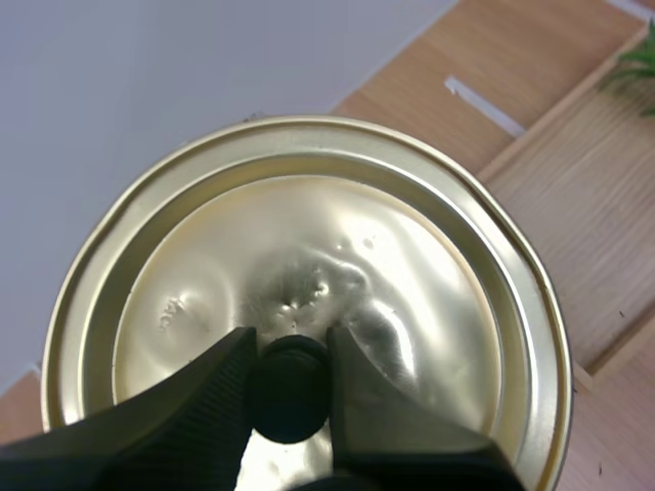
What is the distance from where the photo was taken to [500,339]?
5.63 inches

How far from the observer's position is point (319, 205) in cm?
15.3

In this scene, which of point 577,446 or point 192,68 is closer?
point 577,446

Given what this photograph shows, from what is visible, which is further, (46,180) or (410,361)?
(46,180)

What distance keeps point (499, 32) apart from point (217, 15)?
0.290m

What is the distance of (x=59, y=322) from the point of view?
0.144 metres

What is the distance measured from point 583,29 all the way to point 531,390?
0.373 m

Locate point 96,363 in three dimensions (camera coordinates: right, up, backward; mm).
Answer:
(-89, -45, -148)

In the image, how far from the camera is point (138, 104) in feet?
1.342

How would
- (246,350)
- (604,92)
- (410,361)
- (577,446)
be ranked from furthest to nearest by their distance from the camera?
1. (604,92)
2. (577,446)
3. (410,361)
4. (246,350)

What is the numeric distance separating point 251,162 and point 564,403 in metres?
0.138

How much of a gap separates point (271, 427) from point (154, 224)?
0.088 metres

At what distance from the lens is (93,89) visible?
16.74 inches

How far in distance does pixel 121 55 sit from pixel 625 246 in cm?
51.6

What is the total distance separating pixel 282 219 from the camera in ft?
0.503

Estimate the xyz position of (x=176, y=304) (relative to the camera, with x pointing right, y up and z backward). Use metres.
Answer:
(-0.061, -0.023, -0.154)

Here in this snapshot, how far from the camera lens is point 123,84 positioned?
0.421 m

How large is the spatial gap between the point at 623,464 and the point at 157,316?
0.304 meters

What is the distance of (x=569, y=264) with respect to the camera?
11.63 inches

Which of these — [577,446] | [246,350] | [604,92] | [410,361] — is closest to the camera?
[246,350]

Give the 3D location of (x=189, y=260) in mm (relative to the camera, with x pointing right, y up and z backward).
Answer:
(-56, -6, -155)

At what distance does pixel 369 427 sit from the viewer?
0.208 feet

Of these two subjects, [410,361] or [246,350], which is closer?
[246,350]
